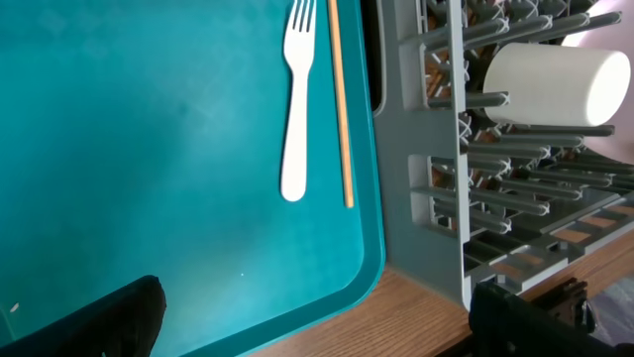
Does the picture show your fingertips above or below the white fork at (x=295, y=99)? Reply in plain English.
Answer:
In the picture, the fingertips are below the white fork at (x=295, y=99).
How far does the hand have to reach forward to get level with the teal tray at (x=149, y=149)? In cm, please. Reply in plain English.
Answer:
Something like 14.3 centimeters.
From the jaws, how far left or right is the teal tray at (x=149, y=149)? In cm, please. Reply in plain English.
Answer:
Looks like 11.9 centimeters left.
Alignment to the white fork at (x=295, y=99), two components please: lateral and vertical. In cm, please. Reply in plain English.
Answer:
1.7 centimeters left and 1.5 centimeters up in the tool frame.
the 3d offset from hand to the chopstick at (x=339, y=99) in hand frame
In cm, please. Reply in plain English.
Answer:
You'd move 1.9 centimeters right, 1.2 centimeters up and 21.0 centimeters forward.
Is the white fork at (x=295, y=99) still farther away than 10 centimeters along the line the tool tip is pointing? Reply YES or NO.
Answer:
YES.
